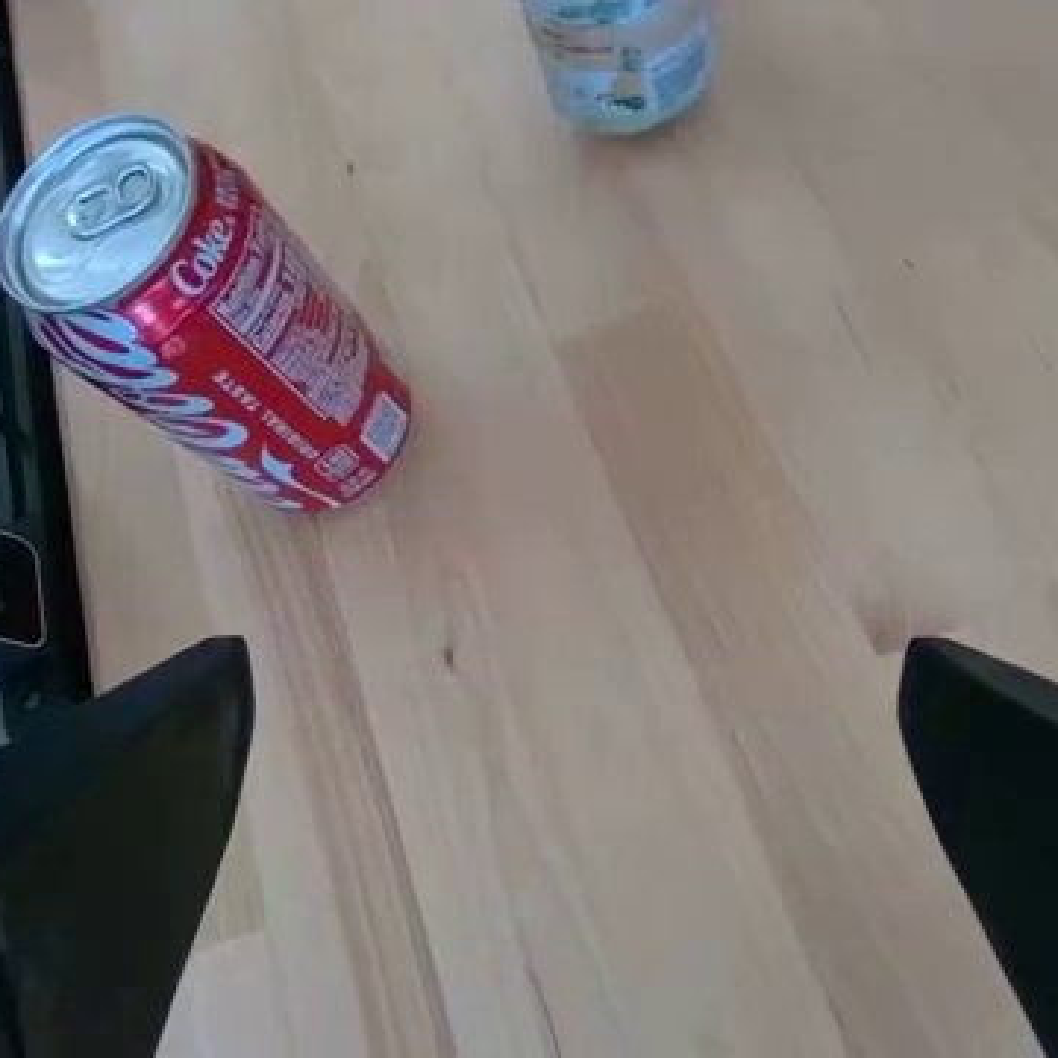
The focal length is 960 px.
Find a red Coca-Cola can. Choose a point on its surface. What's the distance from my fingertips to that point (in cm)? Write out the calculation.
Where the fingertips would meet: pixel (593, 695), depth: about 10.9 cm
Red Coca-Cola can: pixel (183, 304), depth: about 21.9 cm
Ahead = object depth - fingertip depth = 21.9 - 10.9 = 11.0 cm
Right of the fingertips: about -8.3 cm
Down from the fingertips: about -7.1 cm
Total distance = sqrt(ahead^2 + right^2 + down^2) = sqrt(11.0^2 + (-8.3)^2 + (-7.1)^2) = 15.5 cm
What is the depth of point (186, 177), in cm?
21.7
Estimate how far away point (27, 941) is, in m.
0.06
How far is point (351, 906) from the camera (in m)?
0.27
